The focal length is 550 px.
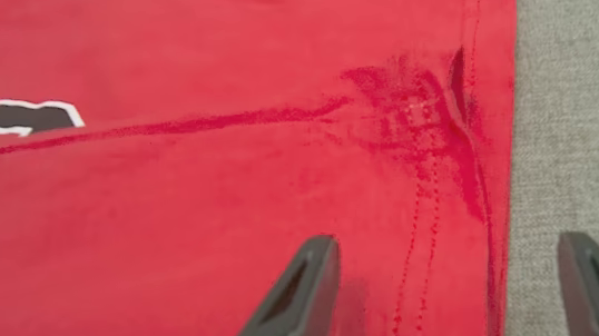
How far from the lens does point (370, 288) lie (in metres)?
0.124

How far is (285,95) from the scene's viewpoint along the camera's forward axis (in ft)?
0.577

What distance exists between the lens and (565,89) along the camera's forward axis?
0.147 meters

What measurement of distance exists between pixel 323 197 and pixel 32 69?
14.7 centimetres

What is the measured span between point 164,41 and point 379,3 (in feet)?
0.263

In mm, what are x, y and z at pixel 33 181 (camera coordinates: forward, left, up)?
(188, 79, -5)

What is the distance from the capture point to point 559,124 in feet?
0.461

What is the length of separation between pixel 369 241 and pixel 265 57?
0.087 m

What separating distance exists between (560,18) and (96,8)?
7.34 inches

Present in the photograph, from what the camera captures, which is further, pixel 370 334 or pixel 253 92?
pixel 253 92

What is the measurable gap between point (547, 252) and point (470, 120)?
0.043m

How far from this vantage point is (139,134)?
18.5 cm

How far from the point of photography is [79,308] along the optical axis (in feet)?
0.499

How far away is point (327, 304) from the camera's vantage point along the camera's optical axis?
0.325ft

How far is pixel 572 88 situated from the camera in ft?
0.482

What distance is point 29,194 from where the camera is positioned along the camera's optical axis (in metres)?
0.185

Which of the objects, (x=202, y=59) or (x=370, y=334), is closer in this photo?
(x=370, y=334)

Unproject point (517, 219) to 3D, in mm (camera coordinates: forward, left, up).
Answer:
(128, -53, -13)

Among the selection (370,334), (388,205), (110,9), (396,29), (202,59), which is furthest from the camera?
(110,9)

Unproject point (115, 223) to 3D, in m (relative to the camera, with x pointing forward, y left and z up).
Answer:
(0.166, 0.049, -0.016)

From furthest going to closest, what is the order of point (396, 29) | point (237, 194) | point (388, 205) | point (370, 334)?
point (396, 29), point (237, 194), point (388, 205), point (370, 334)

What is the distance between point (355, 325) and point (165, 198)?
7.1 cm
